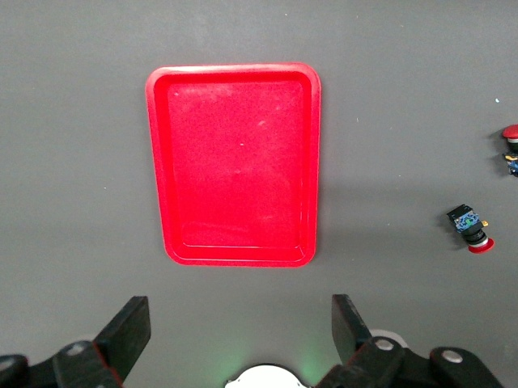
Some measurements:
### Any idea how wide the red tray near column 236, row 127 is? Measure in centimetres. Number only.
26.8

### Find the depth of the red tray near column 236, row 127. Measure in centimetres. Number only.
50.9

